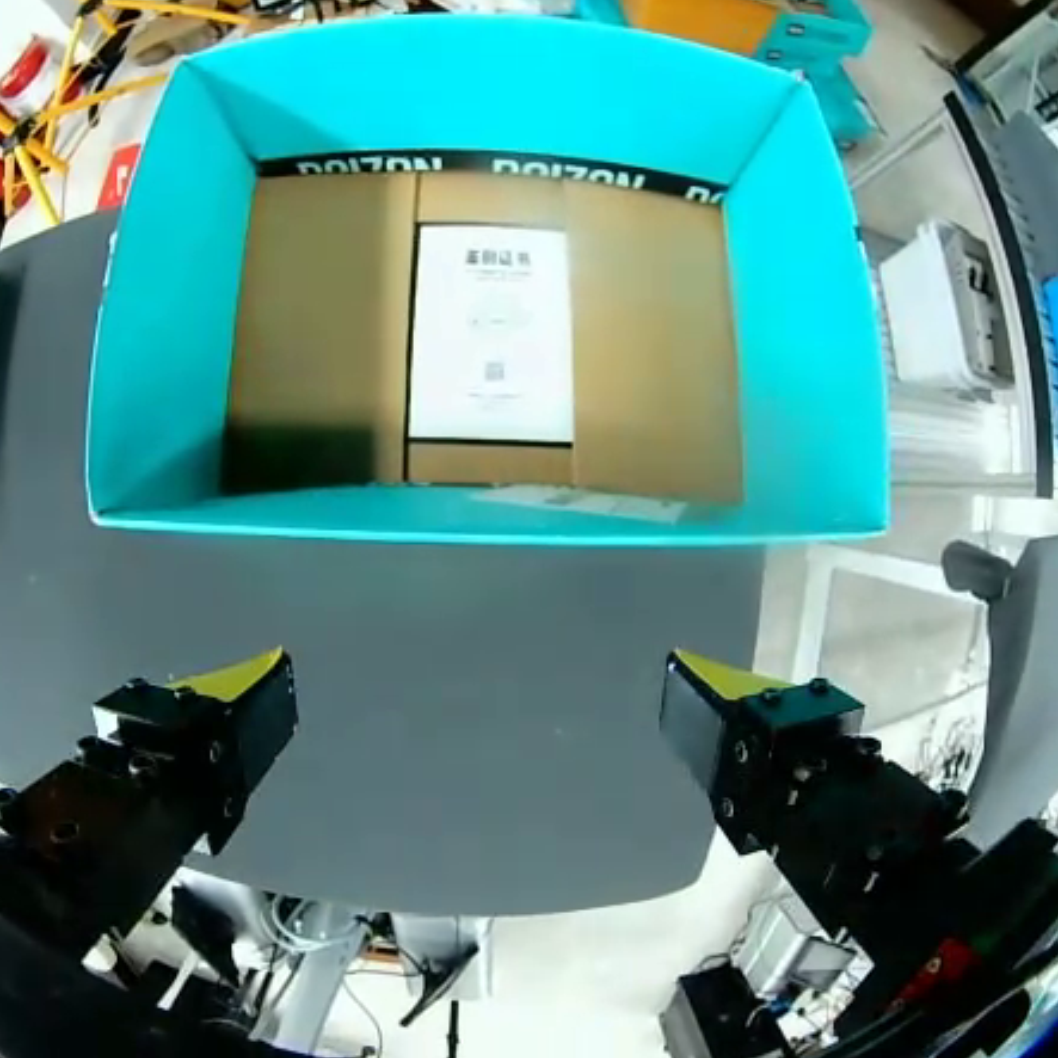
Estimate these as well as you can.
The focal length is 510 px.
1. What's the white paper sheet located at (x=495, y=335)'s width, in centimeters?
I'd put it at 11.2 centimeters.
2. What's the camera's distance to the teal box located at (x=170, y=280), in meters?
Somewhere near 0.244 meters.
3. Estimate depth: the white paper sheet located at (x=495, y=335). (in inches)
Approximately 13.6 inches.
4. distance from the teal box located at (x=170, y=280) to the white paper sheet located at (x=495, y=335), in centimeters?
I get 22.3 centimeters.
